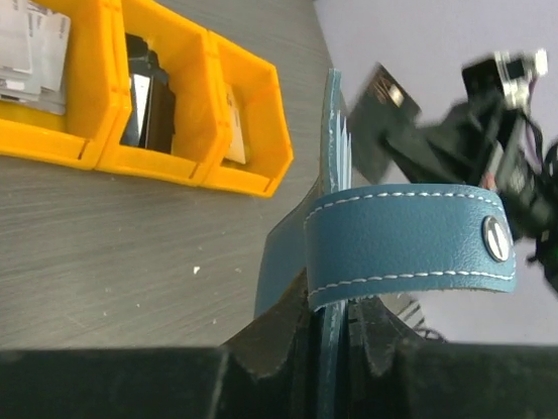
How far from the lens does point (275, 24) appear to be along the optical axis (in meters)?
0.813

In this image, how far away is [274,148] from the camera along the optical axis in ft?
1.942

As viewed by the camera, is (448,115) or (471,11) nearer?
(448,115)

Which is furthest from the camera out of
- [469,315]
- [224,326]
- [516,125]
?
[469,315]

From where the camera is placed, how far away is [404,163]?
32.8 cm

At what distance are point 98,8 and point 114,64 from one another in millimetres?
58

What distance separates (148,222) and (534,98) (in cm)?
67.8

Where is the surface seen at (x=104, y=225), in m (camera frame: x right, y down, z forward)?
(-0.166, 0.016, 0.444)

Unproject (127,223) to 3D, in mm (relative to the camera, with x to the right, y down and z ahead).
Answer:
(-151, 15, 465)

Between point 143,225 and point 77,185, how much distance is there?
0.074 meters

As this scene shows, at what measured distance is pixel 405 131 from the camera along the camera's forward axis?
326mm

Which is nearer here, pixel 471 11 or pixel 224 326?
pixel 224 326

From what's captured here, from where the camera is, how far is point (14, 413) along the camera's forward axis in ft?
0.110

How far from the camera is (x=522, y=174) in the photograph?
351 millimetres

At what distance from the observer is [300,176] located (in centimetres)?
72.5

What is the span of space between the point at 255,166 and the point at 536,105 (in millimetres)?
520

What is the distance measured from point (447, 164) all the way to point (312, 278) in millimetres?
286

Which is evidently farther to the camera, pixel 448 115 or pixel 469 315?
pixel 469 315

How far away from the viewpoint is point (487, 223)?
83mm

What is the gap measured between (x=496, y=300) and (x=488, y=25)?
1.717 ft

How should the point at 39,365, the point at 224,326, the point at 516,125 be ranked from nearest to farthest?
the point at 39,365
the point at 516,125
the point at 224,326

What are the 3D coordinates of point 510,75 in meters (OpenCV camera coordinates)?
(0.208, -0.122, 0.372)

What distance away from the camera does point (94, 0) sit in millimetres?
429
